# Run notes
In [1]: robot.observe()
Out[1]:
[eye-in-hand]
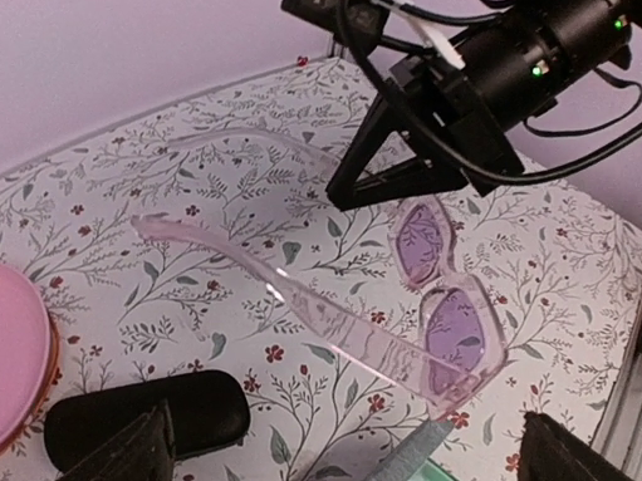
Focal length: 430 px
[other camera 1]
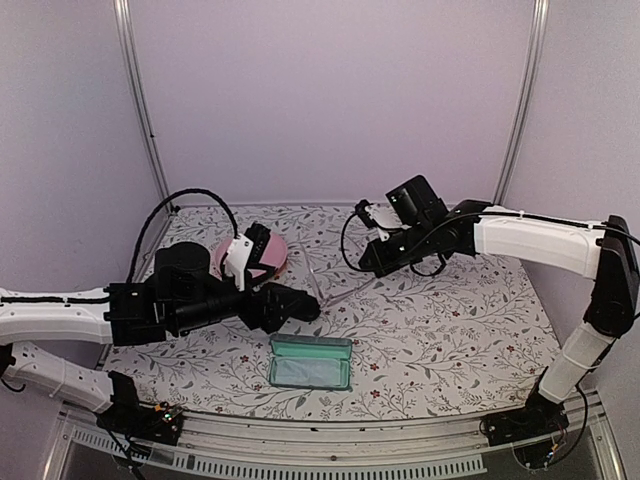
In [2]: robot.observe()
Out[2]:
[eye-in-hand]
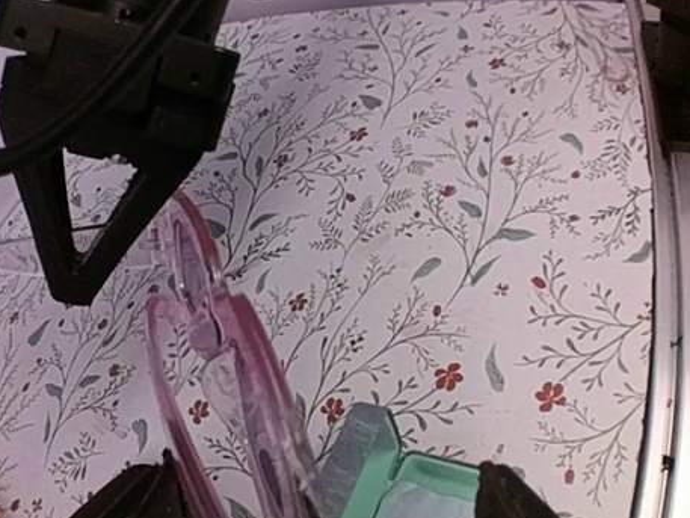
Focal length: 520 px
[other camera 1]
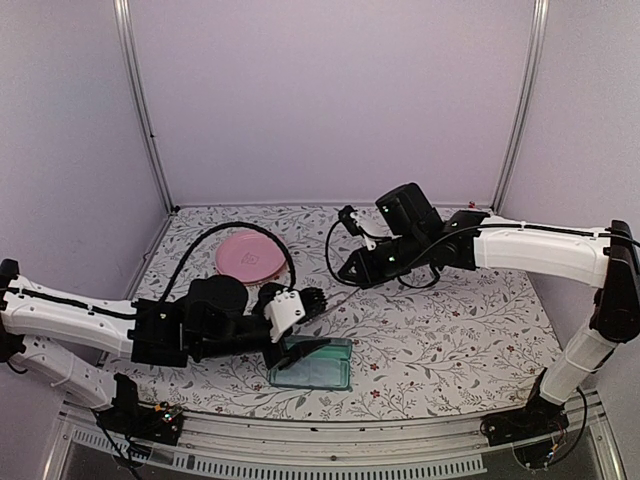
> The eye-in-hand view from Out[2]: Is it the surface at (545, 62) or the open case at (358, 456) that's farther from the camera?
surface at (545, 62)
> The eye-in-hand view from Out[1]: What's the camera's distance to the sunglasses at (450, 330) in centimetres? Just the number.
17.5
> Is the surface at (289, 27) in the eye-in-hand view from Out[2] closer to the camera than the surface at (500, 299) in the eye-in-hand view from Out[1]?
no
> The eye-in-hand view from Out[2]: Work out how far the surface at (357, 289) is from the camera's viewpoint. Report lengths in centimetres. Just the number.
36.1
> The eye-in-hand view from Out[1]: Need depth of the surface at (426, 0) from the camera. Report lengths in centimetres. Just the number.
68.8
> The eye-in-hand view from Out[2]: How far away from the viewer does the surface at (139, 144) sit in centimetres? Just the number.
13.9
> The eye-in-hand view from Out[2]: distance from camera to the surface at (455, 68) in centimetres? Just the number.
48.7
